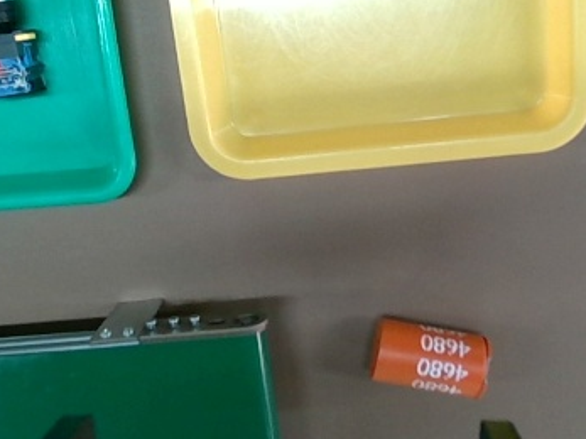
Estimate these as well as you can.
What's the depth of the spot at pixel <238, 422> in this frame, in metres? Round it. Approx. 0.44 m.
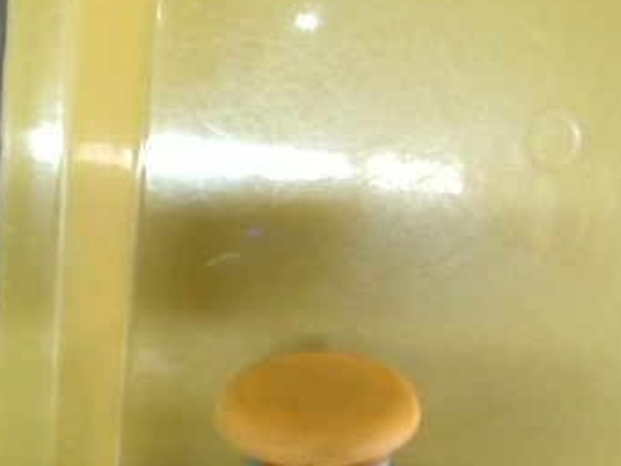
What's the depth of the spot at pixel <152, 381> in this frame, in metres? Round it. Approx. 0.19 m.
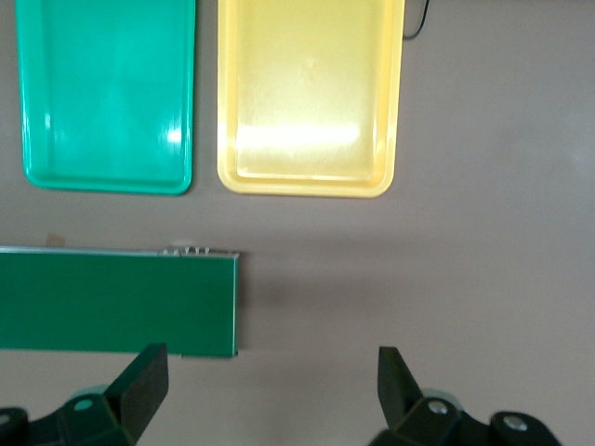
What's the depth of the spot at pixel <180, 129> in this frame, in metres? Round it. Approx. 0.55 m.
